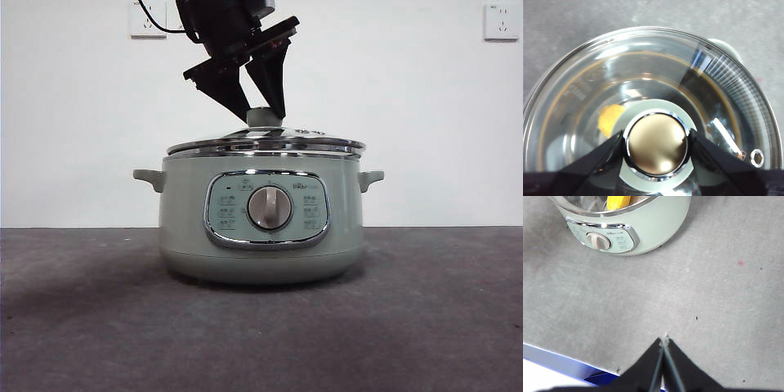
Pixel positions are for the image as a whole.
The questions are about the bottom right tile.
Of the spot at pixel x=589, y=265 and the pot located at x=652, y=220, the one nearer the lens is the pot located at x=652, y=220.
Between the spot at pixel x=626, y=351 and the spot at pixel x=540, y=264, the object deeper in the scene is the spot at pixel x=540, y=264.
The spot at pixel x=744, y=197 is at a depth of 0.467 metres.
